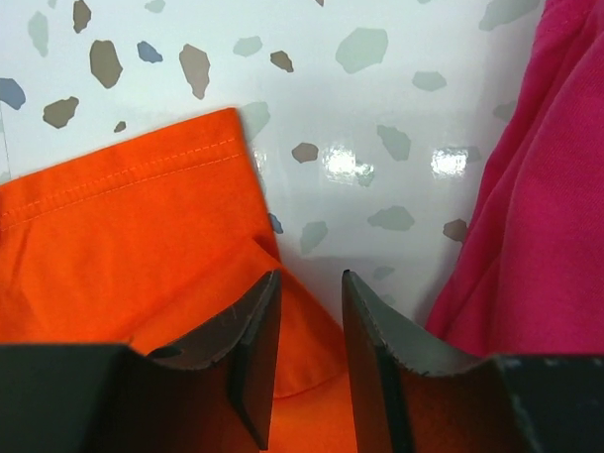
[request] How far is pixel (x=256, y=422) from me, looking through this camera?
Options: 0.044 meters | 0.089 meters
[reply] 0.089 meters
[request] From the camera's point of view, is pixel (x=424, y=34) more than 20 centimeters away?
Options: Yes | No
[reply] No
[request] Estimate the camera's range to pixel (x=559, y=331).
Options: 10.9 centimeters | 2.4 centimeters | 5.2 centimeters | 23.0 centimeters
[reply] 10.9 centimeters
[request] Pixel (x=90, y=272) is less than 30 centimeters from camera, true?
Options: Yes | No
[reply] Yes
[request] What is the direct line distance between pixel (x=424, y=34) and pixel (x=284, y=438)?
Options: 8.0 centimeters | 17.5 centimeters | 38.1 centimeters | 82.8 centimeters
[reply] 17.5 centimeters
